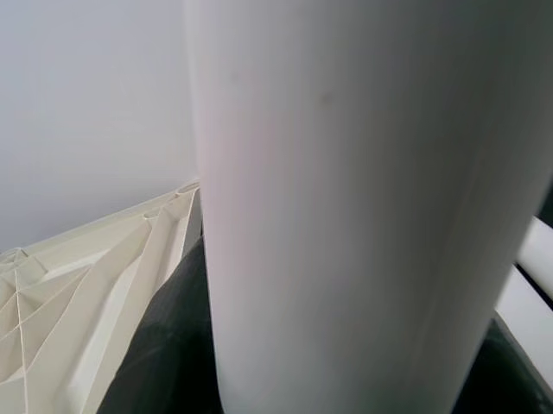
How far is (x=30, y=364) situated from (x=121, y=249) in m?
0.164

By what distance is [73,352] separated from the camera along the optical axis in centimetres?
26.9

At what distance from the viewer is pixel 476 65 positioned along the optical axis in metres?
0.043

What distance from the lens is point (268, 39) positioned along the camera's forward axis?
4.5 centimetres

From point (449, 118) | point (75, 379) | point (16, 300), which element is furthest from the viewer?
point (16, 300)

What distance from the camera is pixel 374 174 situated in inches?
1.88

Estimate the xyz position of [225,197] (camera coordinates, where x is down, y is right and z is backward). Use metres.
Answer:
(-0.001, -0.008, -0.057)

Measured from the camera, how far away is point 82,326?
0.972 ft

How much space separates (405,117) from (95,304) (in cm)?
34.8

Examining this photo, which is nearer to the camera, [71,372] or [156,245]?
[71,372]

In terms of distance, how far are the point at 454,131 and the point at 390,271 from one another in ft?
0.071

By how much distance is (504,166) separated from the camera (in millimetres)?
50

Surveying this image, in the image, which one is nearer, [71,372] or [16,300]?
[71,372]

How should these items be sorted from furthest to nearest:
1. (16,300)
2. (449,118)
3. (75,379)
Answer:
(16,300) → (75,379) → (449,118)

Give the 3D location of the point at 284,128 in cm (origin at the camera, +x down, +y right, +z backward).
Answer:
(-1.0, 0.1, -4.8)

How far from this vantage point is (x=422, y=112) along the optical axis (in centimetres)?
4.5

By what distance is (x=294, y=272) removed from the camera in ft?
0.179

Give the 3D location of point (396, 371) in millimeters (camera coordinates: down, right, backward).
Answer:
(29, 21, -60)

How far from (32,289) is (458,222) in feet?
1.498

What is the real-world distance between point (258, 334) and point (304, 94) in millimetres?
41

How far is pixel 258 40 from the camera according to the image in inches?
1.79
